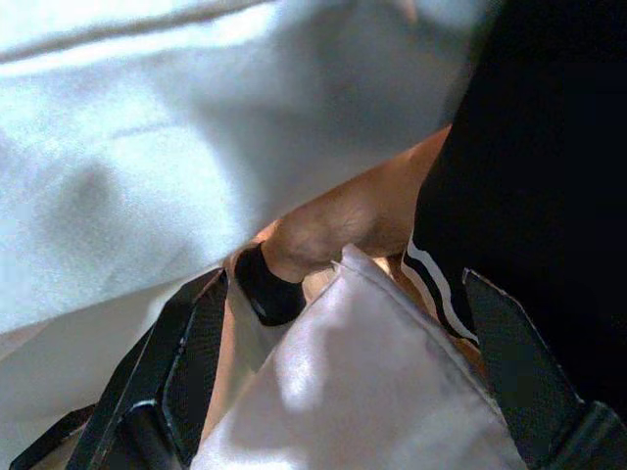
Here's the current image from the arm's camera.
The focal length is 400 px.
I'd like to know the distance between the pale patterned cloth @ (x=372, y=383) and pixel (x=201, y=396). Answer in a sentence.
The distance is about 6.6 cm.

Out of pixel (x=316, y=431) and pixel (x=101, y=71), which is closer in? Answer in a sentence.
Pixel (x=101, y=71) is closest.

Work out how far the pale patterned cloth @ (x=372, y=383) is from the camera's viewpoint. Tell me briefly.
Roughly 13.3 cm from the viewpoint.

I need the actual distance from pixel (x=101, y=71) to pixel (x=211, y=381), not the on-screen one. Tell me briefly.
Looks like 7.6 cm.

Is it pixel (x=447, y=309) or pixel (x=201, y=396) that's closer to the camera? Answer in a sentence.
Pixel (x=201, y=396) is closer.

